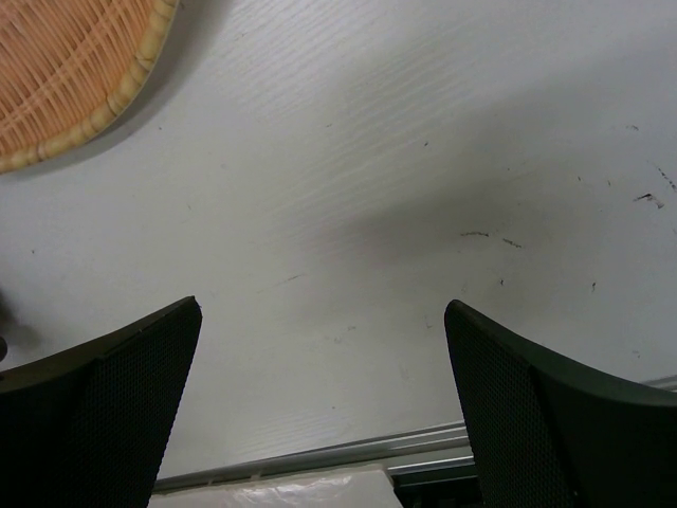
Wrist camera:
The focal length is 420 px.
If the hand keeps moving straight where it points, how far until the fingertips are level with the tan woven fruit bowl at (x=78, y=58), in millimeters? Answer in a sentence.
Along where the gripper points, the separation between its tips and the tan woven fruit bowl is 127 millimetres.
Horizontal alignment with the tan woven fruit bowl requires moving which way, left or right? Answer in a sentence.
With the gripper as reference, the tan woven fruit bowl sits to the left.
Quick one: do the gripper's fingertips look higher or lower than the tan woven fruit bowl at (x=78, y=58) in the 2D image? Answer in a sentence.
The gripper's fingertips are lower in the 2D image.
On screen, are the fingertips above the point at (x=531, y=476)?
Yes.
